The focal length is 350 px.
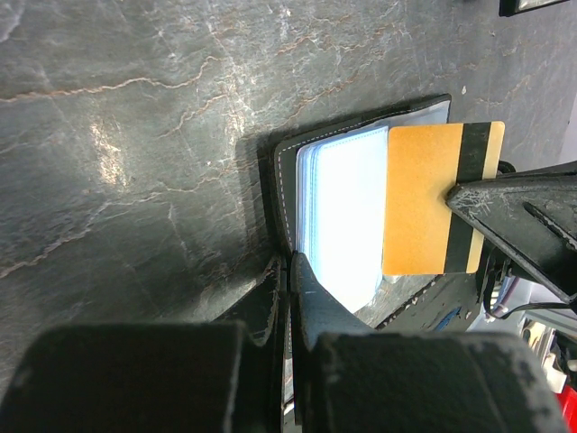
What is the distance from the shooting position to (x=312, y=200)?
14.6cm

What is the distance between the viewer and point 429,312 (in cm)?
31.3

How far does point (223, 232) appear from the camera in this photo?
0.13 meters

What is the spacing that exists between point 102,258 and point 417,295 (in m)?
0.25

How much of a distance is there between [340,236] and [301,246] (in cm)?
2.4

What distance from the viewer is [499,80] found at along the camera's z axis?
0.29m

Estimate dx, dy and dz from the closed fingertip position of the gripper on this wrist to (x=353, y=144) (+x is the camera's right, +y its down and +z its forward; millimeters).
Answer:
(28, -52, 6)

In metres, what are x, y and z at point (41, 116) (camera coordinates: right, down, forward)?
(-0.059, -0.024, 0.082)

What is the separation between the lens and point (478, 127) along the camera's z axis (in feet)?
0.55

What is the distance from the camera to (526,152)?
42.2 cm

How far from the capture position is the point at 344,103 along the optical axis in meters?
0.16

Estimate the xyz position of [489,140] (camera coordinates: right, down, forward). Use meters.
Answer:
(0.095, -0.038, 0.171)

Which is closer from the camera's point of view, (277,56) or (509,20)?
(277,56)

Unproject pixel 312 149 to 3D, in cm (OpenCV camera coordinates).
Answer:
(0.7, -2.7, 13.9)

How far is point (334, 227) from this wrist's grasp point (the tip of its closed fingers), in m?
0.03

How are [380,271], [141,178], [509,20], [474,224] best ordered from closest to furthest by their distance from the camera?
[141,178] → [474,224] → [380,271] → [509,20]

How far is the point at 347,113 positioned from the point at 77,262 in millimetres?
122

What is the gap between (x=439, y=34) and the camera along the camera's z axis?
203 millimetres

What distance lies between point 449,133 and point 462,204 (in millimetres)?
36

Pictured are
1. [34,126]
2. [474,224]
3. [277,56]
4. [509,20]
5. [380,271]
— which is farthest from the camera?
[509,20]

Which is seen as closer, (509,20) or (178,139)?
(178,139)

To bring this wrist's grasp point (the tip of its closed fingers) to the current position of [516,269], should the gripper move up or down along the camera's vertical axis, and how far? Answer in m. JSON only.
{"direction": "down", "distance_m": 0.043}

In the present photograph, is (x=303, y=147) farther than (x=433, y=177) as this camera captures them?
No

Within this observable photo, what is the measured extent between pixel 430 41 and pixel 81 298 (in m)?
0.21

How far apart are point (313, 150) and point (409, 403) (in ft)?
0.39

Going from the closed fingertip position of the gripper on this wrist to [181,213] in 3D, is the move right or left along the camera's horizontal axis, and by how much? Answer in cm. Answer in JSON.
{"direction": "left", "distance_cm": 3.4}

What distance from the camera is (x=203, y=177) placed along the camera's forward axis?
117 mm
